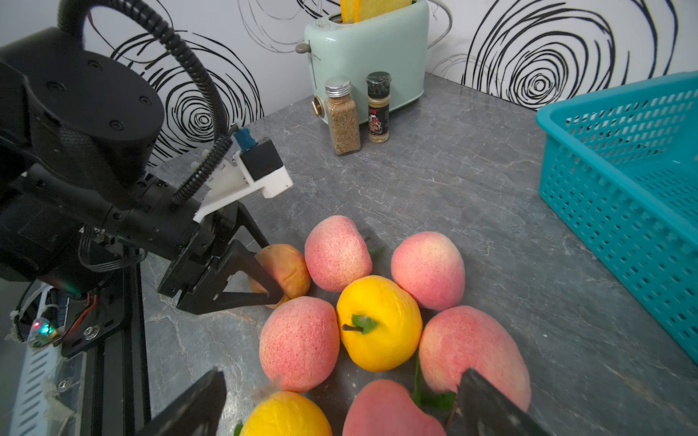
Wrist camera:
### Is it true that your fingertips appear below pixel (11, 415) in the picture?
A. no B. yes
A

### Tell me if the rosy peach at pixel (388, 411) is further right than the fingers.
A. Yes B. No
A

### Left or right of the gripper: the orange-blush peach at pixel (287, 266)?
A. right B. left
B

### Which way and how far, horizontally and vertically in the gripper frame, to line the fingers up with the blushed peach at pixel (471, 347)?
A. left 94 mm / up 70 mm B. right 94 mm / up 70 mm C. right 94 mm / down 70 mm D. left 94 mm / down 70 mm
C

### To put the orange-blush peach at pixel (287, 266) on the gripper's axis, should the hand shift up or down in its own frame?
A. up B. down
B

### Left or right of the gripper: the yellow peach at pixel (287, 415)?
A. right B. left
B

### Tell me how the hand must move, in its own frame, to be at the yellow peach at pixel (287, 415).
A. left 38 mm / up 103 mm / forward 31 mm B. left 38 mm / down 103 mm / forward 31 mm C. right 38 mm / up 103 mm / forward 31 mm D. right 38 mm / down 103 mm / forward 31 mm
B

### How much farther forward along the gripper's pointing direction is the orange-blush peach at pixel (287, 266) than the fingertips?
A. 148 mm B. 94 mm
A

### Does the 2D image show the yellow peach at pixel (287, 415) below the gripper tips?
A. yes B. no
A

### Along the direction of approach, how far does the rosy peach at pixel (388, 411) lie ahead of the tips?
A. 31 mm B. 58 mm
A

